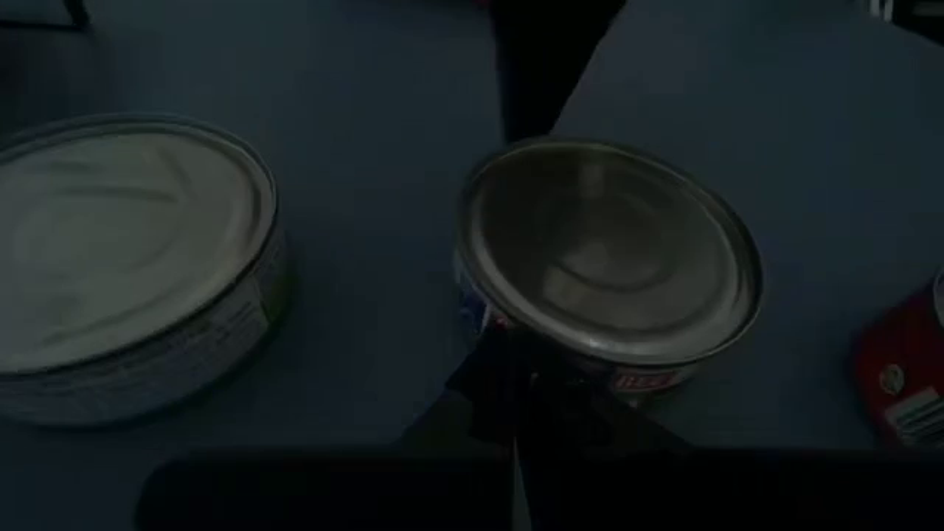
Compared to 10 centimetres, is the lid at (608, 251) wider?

No

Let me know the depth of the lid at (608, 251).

Close to 0.131 metres.

